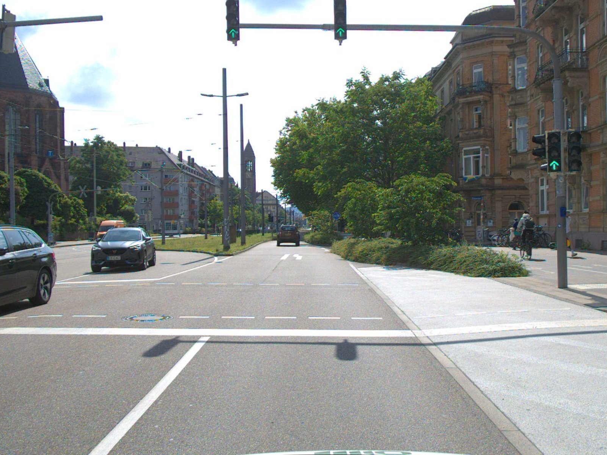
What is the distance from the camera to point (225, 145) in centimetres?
3443

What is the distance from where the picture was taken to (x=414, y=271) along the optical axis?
19.2 meters

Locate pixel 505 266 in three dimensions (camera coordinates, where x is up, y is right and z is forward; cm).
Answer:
(-100, 544, 1633)

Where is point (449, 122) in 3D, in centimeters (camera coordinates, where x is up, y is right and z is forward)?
(954, 1392, 5784)

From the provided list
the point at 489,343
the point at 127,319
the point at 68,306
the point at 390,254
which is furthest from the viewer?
the point at 390,254

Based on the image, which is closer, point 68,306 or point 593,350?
point 593,350

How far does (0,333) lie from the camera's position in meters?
8.59

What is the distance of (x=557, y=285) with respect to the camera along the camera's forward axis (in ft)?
43.1

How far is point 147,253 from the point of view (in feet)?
74.3

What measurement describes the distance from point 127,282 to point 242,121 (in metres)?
29.0

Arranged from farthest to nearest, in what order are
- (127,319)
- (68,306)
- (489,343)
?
(68,306)
(127,319)
(489,343)

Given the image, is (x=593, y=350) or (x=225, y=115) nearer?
(x=593, y=350)

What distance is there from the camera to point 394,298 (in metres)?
12.6

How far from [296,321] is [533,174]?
29348 mm

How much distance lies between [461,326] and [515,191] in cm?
4380

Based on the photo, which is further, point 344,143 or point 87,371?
point 344,143

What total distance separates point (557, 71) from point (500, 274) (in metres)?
5.44

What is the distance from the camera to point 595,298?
429 inches

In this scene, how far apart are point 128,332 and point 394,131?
5336 cm

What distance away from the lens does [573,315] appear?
9162 mm

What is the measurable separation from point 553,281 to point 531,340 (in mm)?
7142

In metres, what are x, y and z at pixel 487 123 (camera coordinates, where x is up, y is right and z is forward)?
(8.30, 15.32, 50.38)

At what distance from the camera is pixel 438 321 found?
944 cm
